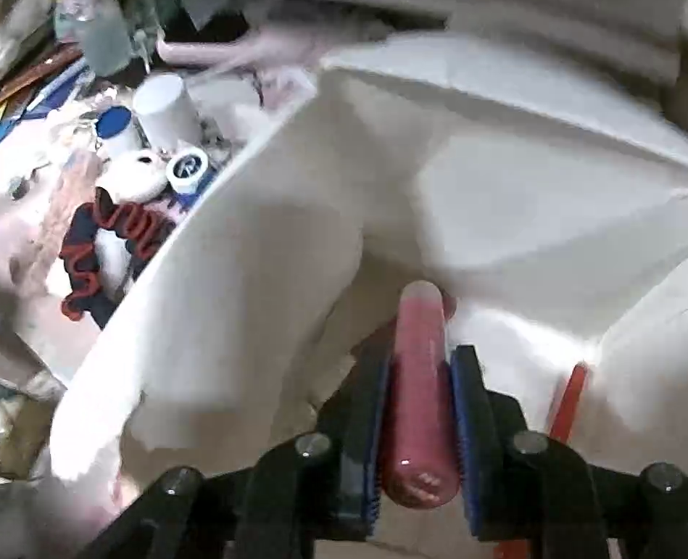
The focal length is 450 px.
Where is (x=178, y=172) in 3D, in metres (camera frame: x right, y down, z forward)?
(-0.108, -0.065, 0.266)

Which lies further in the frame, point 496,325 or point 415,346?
point 496,325

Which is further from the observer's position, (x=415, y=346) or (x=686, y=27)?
(x=686, y=27)

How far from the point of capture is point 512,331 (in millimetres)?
221

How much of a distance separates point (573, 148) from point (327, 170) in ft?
0.28

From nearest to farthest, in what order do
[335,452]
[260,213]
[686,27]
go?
[335,452], [260,213], [686,27]

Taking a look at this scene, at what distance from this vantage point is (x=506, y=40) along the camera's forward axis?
22.9cm

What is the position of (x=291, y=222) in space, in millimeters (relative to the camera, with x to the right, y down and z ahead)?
(-18, -19, 153)

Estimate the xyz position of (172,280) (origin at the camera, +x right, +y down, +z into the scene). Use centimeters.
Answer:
(-4.8, 0.1, 11.8)

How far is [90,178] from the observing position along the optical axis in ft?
0.84

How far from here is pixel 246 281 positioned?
0.470ft

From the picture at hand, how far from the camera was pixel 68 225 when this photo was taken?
0.807 feet

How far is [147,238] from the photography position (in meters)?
0.24

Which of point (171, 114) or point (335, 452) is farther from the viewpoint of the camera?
point (171, 114)

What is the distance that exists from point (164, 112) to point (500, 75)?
22.3cm

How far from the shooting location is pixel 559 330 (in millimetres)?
211

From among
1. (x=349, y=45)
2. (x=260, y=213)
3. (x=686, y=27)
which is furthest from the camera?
(x=349, y=45)

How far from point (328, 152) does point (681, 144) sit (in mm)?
119

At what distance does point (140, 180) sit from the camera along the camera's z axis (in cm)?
26.1

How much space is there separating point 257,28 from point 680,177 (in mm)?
331

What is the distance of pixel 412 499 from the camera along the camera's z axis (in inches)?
3.43

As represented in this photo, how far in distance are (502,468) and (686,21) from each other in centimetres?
26.4

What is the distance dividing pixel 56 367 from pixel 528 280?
11.03 inches
